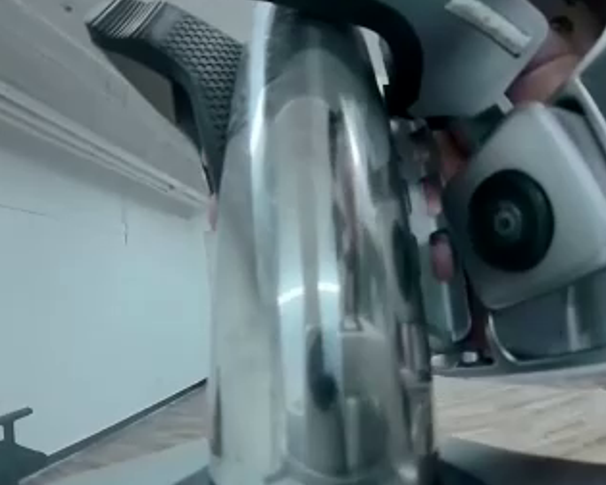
Note to self: check how much farther point column 170, row 318 is from the camera than point column 74, row 226. Round it. -> Roughly 1.0m
Which one is farther, camera-wise: point column 162, row 224 or point column 85, row 460? -> Point column 162, row 224
Point column 164, row 433 is less than 1.2m from camera, true? -> No
Is it more than 5.3m from the camera to point column 187, row 383? -> No
Not the pixel distance, the real one: how far is point column 141, row 278 from point column 170, row 318? Round it. -> Roughly 0.6m
From the camera, how far is point column 141, row 278? Round it. -> Roughly 3.1m
Could you tell me how far apart point column 162, row 224 and point column 164, row 433 really are? Round it. -> Roughly 2.5m
